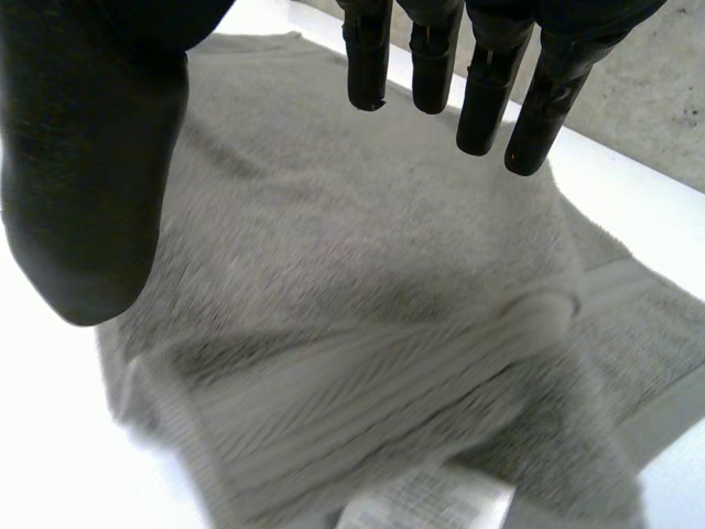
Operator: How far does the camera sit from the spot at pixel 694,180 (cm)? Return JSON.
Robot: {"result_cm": 54.4}
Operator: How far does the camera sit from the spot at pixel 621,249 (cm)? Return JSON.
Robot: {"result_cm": 42.4}
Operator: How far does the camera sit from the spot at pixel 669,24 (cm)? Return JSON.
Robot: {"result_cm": 51.7}
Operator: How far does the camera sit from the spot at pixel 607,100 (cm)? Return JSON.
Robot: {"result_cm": 58.6}
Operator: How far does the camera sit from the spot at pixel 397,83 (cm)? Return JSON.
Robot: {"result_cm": 59.6}
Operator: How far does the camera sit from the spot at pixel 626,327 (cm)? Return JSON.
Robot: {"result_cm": 35.2}
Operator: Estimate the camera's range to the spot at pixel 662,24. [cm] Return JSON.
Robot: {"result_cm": 52.1}
